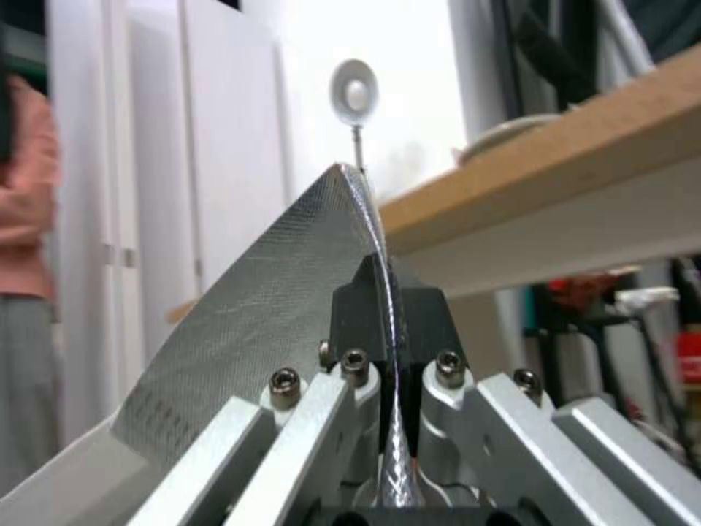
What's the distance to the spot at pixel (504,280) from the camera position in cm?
Its depth is about 33.7 cm.
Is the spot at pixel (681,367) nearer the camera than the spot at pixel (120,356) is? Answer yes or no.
No
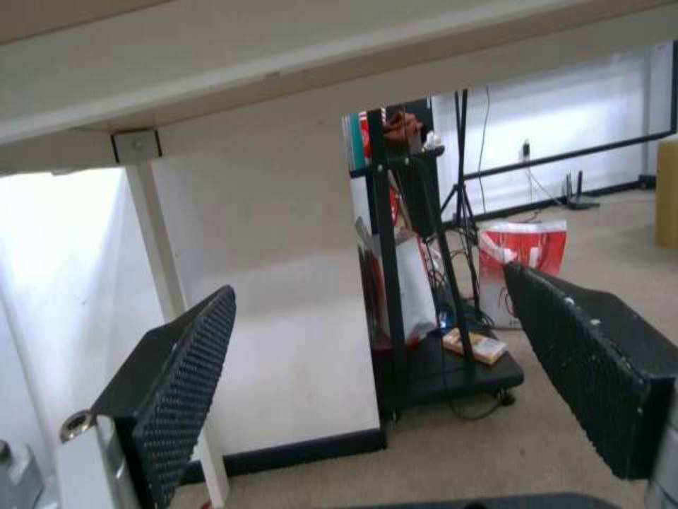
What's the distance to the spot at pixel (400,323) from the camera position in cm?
Its depth is about 103.9 cm.
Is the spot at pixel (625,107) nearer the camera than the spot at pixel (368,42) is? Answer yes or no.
No
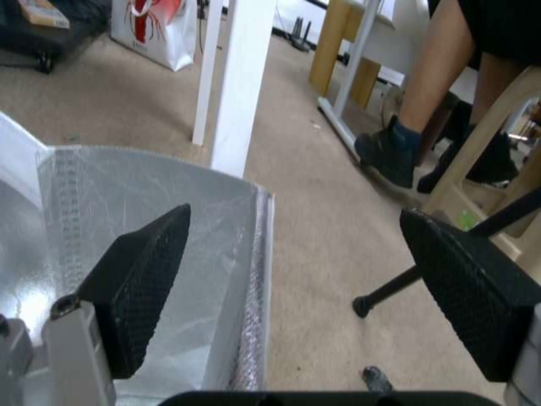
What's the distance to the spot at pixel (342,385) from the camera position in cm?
Its depth is about 42.5 cm.
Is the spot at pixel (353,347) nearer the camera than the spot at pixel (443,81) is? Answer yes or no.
Yes
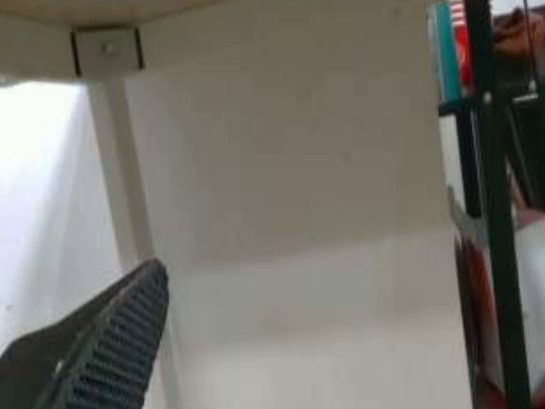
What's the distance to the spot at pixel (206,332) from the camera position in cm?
Its depth is about 94.2 cm.
